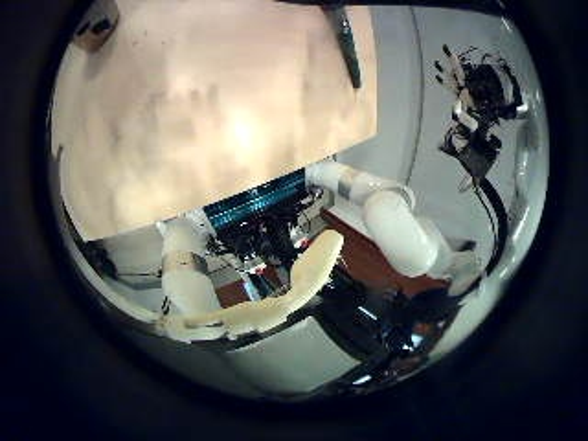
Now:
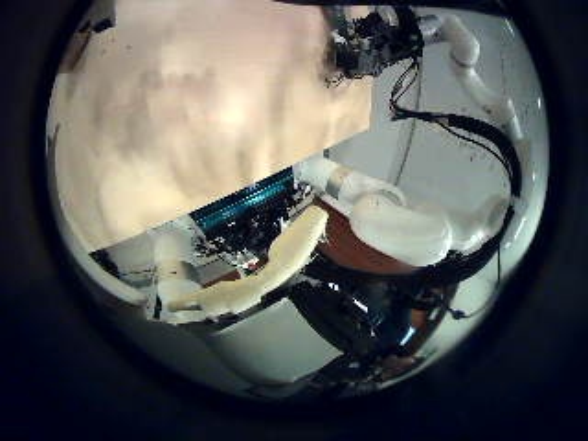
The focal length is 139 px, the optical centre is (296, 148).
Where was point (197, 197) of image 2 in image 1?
[209, 193]
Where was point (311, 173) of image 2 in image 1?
[322, 175]
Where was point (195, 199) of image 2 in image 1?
[208, 195]
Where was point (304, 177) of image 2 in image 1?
[315, 178]
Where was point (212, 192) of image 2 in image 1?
[224, 189]
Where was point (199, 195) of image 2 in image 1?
[211, 191]
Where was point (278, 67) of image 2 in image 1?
[288, 75]
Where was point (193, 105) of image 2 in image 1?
[214, 106]
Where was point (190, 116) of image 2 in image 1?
[210, 116]
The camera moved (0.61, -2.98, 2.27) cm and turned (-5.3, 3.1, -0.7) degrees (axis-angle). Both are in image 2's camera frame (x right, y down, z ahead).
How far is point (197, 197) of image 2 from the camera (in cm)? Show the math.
Same point in image 1: (209, 193)
Lens distortion: too large to triangulate
Depth by eye ≈ 24.0 cm
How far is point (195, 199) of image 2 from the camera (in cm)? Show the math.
Same point in image 1: (208, 195)
Lens distortion: too large to triangulate
Depth by eye ≈ 23.9 cm
